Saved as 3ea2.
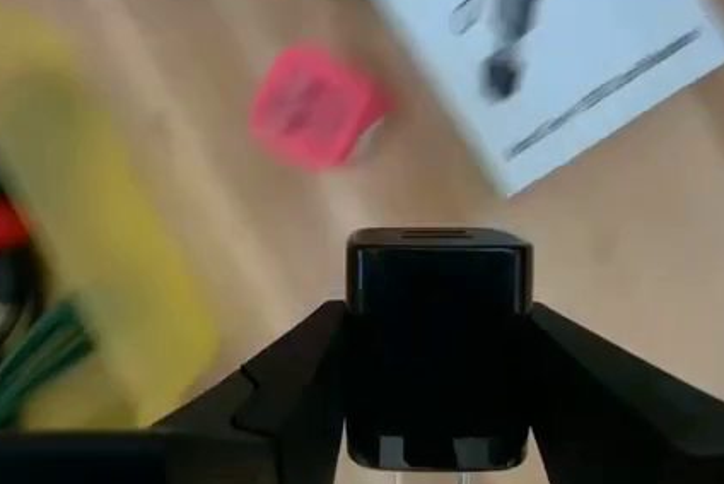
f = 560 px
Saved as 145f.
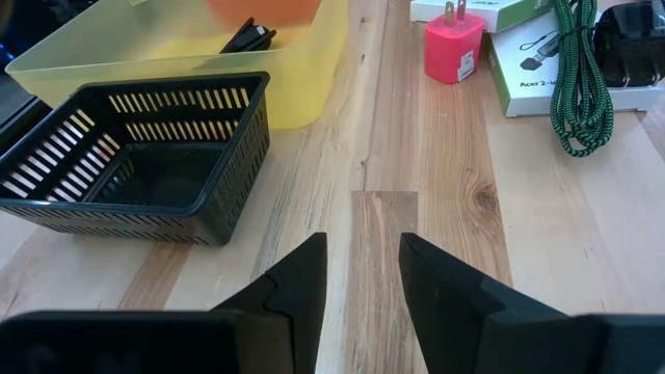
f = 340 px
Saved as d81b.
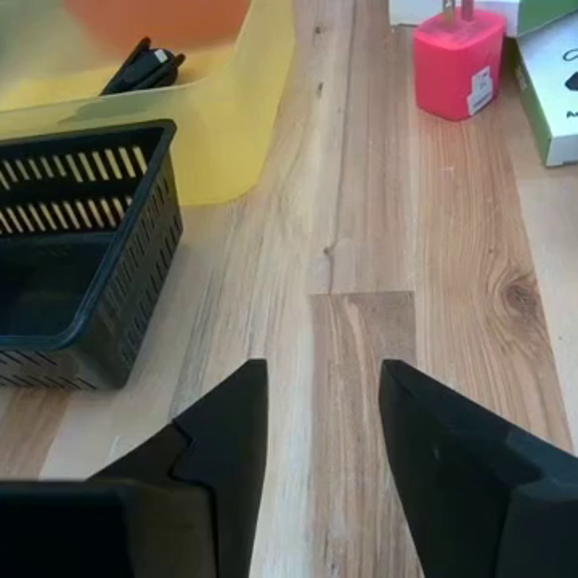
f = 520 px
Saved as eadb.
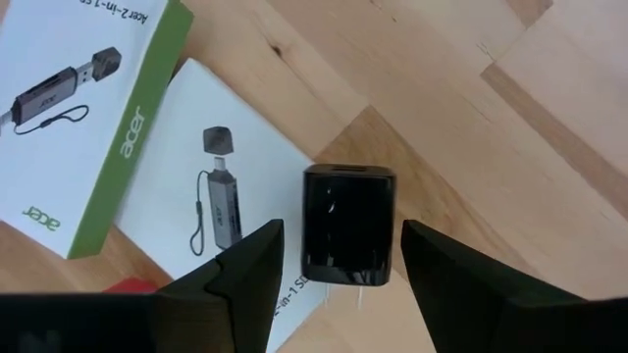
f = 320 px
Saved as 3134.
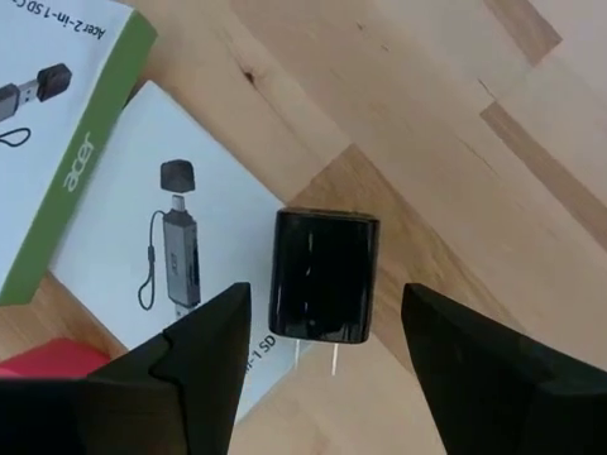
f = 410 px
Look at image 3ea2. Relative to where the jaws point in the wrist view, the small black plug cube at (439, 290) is 15 millimeters up.
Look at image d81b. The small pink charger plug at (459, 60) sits 189 millimeters from the gripper's fingertips.
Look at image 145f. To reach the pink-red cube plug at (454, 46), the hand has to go right.
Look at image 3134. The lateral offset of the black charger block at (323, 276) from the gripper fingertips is 1 millimeter left.
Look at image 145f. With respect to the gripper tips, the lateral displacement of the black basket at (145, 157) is 158 millimeters left.
